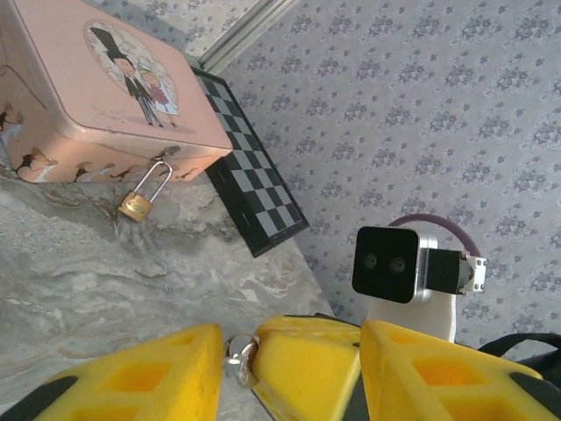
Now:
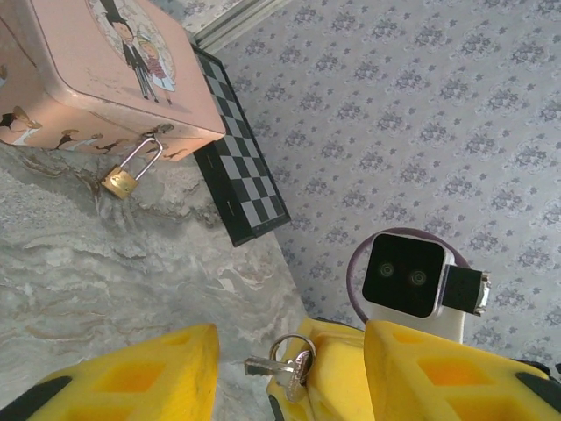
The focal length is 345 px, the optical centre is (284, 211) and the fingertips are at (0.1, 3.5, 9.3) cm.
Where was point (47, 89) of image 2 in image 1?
[58, 128]
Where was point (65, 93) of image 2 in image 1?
[74, 129]
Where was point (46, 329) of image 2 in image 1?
[77, 350]
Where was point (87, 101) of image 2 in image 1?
[95, 134]
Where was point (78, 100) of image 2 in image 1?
[86, 134]
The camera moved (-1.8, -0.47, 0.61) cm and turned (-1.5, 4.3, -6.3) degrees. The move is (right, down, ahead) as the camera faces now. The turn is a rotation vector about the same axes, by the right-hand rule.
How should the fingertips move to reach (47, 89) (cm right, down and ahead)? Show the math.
Same point in image 1: (58, 128)
Lens distortion: small
With the camera's turn undone = (58, 128) rotated by (1.5, -4.3, 6.3) degrees = (29, 86)
Shift in x = 29 - 47 = -18 px
Pixels from centre = 29 - 284 = -255 px
Depth = (focal length * move right - pixels from centre * move ahead) / shift = (345 * (-1.8) - (-255) * 0.61) / (-18) = (-621 - (-155.55)) / (-18) = -465.45 / (-18) = 25.9 cm
Right of the camera: about -18.1 cm
Down from the camera: about -9.2 cm
Offset = (right, down, depth) - fingertips = (-18.1, -9.2, 25.9) - (0.1, 3.5, 9.3) = (-18.2, -12.7, 16.6) cm
Between the fingers? no
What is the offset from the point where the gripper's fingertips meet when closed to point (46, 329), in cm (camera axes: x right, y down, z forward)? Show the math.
Same point in image 1: (77, 350)
Lens distortion: small
With the camera's turn undone = (77, 350) rotated by (1.5, -4.3, 6.3) degrees = (28, 321)
Shift in x = 28 - 46 = -18 px
Pixels from centre = 28 - 284 = -256 px
Depth = (focal length * move right - pixels from centre * move ahead) / shift = (345 * (-1.8) - (-256) * 0.61) / (-18) = (-621 - (-156.16)) / (-18) = -464.84 / (-18) = 25.8 cm
Right of the camera: about -18.1 cm
Down from the camera: about 9.0 cm
Offset = (right, down, depth) - fingertips = (-18.1, 9.0, 25.8) - (0.1, 3.5, 9.3) = (-18.2, 5.5, 16.5) cm
Between the fingers? no
